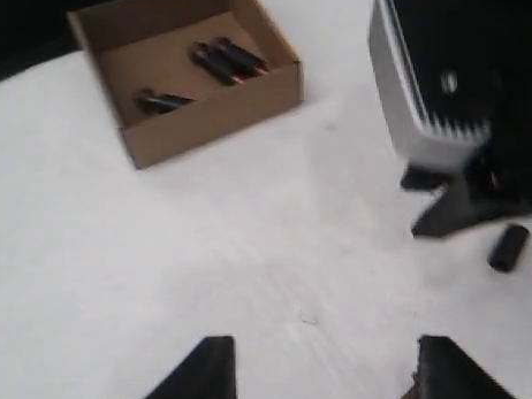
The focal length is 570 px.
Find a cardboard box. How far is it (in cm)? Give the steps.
Position in the image: (187, 63)
Opposite edges: (104, 92), (275, 24)
Apparent span = sqrt((275 - 104)**2 + (92 - 24)**2) = 184 px
True span ~ 16.3 cm
Distance = focal length * true span / apparent span = 570 * 16.3 / 184 = 50.5 cm
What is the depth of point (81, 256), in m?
0.423
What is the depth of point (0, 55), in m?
0.564
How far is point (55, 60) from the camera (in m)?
0.534
